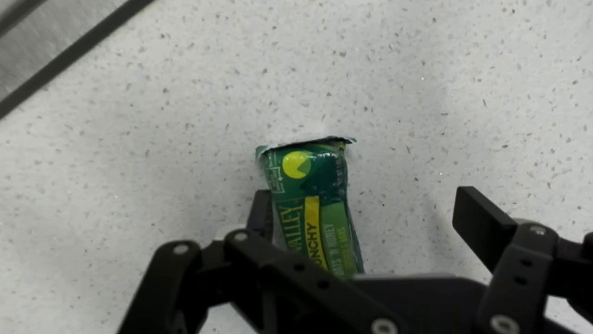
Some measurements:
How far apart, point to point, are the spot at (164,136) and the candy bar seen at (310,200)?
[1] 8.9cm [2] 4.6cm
1
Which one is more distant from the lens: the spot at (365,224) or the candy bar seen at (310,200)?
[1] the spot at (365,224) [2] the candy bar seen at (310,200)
1
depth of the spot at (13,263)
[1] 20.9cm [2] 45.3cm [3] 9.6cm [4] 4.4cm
1
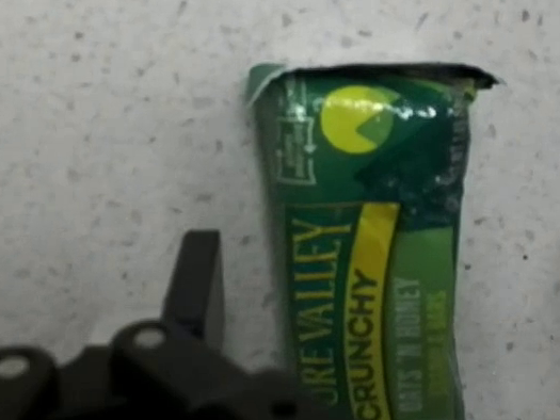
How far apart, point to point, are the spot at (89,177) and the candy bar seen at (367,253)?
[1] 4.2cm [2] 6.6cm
2
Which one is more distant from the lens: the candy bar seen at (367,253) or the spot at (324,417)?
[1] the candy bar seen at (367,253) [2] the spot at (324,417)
1
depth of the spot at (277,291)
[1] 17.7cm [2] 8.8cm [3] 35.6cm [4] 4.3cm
1
